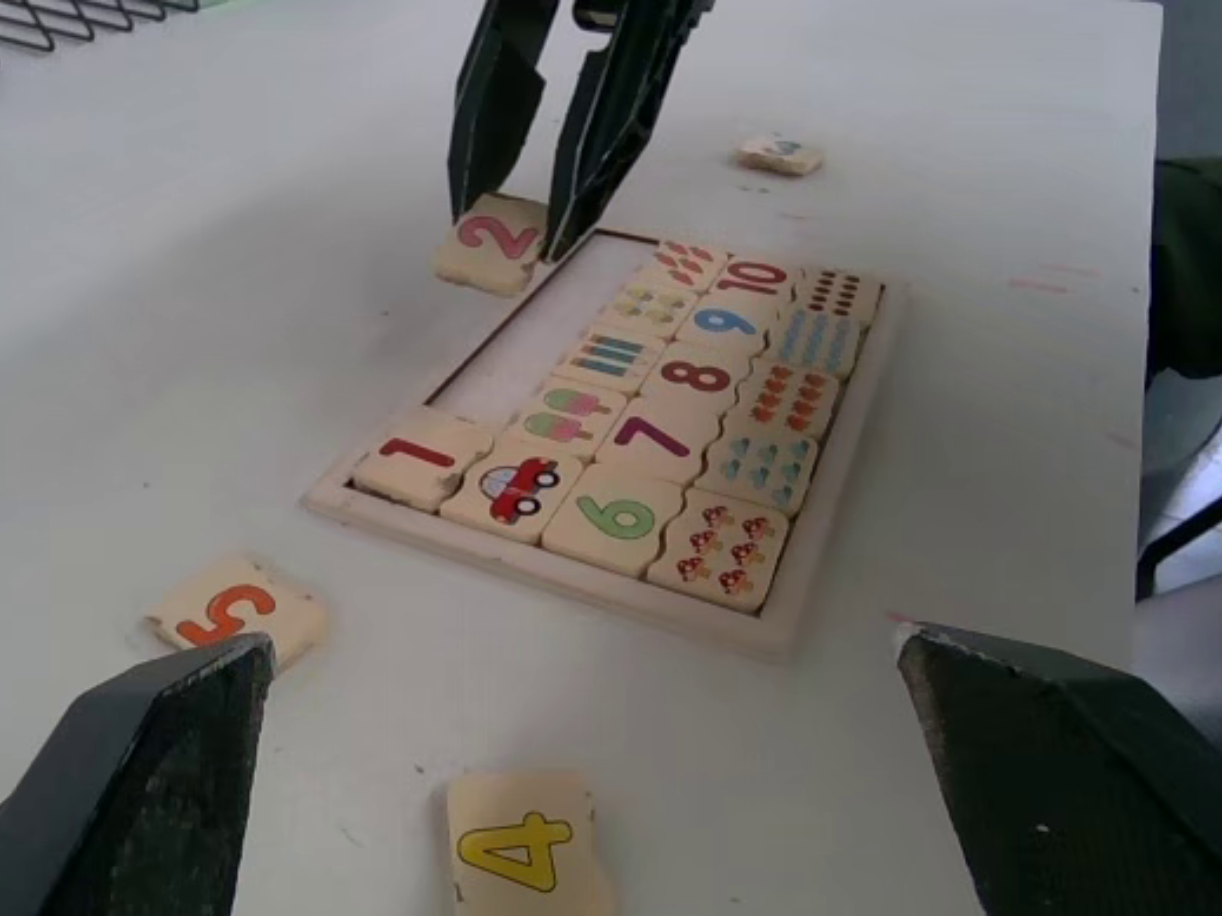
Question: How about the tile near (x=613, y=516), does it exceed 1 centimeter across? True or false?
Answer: true

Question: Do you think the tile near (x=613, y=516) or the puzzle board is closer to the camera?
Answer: the tile

